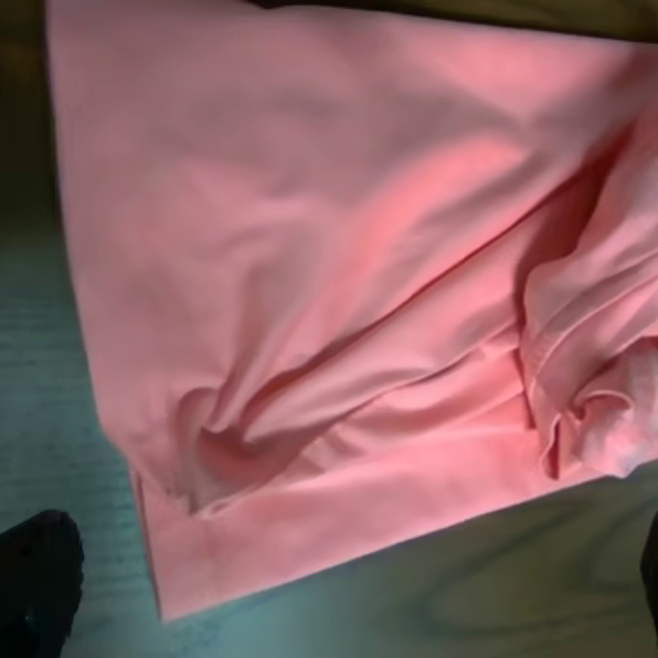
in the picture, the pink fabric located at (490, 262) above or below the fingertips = above
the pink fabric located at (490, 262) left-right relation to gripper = right
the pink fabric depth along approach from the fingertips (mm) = 123
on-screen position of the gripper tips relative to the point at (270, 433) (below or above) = below
